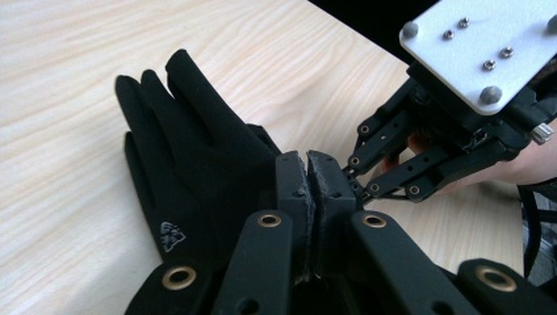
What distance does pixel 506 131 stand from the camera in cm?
14.7

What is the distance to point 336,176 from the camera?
94mm

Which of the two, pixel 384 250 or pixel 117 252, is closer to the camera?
pixel 384 250

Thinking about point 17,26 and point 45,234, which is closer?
point 45,234

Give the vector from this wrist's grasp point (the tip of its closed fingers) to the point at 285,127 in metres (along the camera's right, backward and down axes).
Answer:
(-0.003, -0.143, -0.034)

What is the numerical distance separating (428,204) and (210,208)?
0.198 metres

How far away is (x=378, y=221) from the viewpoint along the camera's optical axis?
0.243 ft

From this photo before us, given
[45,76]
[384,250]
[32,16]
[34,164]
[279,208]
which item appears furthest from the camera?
[32,16]

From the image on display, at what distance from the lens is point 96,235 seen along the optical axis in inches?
6.29

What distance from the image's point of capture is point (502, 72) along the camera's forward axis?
0.110m

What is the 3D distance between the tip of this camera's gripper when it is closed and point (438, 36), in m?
0.085

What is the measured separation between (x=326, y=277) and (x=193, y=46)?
10.32 inches

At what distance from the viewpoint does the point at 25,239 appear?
0.148 metres

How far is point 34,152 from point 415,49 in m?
0.222

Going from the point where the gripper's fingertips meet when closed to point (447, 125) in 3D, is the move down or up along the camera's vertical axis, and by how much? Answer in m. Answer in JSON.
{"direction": "up", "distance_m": 0.026}

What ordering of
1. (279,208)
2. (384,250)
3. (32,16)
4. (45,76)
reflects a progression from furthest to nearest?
(32,16) > (45,76) > (279,208) > (384,250)

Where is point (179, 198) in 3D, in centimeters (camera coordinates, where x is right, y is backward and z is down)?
(-5.9, -16.8, 2.4)

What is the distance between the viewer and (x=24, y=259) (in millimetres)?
144

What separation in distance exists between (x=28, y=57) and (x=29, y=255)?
0.155 metres

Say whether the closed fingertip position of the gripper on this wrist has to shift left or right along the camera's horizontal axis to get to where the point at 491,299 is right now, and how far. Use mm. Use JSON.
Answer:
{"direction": "right", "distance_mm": 28}

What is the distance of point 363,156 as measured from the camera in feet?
0.611

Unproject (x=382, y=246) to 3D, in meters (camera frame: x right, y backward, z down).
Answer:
(0.023, -0.063, 0.020)

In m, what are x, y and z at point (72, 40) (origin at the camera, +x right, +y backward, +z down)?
(-0.172, -0.236, -0.099)

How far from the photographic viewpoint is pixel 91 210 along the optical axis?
0.166 metres

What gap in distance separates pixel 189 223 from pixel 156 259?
2.9 centimetres

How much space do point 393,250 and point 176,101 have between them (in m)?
0.169

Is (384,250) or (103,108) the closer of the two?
(384,250)
